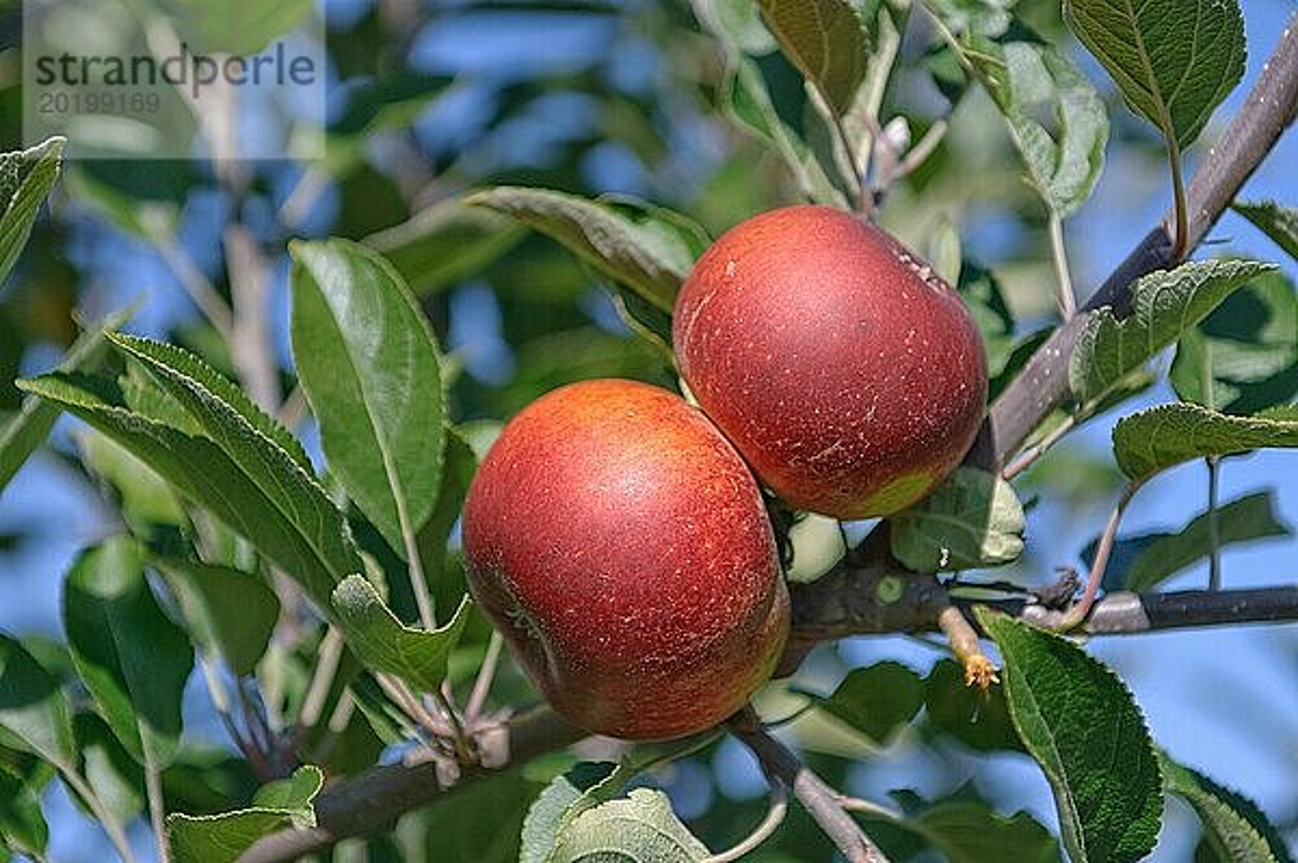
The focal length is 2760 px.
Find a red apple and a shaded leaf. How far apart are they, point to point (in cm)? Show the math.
Red apple: at (628, 559), depth: about 51.1 cm
Shaded leaf: at (223, 479), depth: about 54.0 cm
Difference in the image plane: about 8.1 cm
Depth difference = 54.0 - 51.1 = 2.9 cm
Distance = sqrt(difference in the image plane^2 + depth difference^2) = sqrt(8.1^2 + 2.9^2) = 8.6 cm
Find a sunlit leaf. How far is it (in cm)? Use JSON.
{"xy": [371, 381], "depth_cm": 59.7}
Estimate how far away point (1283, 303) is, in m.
0.632
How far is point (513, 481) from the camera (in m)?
0.524
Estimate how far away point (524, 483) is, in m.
0.522
